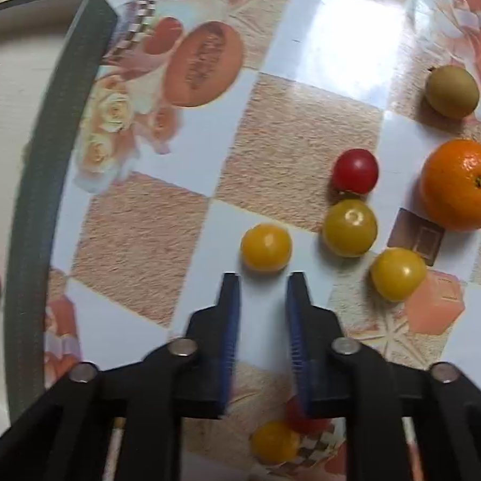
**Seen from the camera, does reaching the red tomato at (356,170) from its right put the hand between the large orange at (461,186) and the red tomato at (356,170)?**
yes

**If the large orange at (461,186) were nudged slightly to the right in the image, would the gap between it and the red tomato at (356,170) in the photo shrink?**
no

